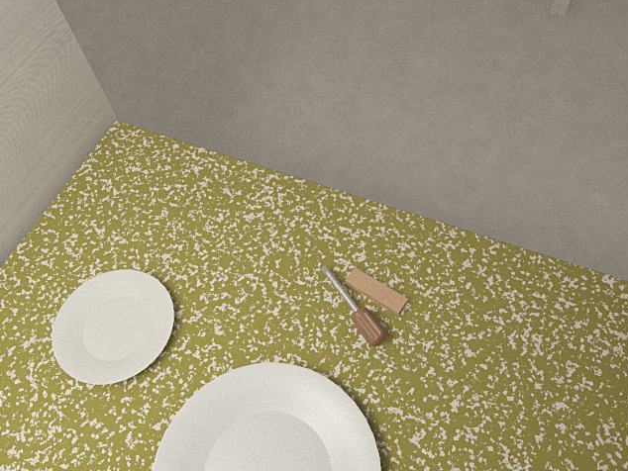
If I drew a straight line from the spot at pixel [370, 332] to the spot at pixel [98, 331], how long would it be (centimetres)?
roughly 37 cm
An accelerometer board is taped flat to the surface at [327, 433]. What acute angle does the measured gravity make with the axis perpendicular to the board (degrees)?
roughly 17°
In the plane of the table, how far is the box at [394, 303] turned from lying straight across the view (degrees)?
roughly 36°
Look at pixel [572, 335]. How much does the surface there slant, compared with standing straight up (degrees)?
roughly 90°
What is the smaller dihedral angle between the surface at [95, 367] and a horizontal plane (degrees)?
roughly 22°
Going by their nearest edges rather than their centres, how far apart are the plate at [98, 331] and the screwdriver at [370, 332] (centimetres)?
roughly 21 cm
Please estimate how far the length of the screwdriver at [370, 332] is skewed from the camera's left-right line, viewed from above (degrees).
roughly 57°
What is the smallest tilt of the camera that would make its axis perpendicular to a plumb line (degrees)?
roughly 59°
